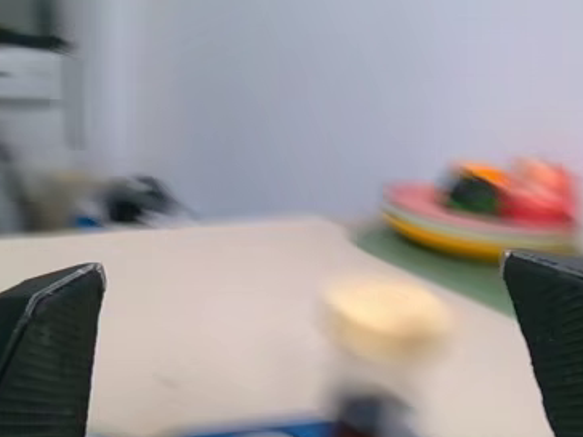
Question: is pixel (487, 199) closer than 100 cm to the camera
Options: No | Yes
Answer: Yes

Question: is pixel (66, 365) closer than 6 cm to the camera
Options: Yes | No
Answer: No

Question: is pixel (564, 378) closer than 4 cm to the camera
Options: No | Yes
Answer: No

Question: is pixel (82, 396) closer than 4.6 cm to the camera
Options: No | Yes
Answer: No

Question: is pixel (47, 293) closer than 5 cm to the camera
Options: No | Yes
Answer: No

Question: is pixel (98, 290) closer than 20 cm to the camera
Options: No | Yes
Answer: Yes

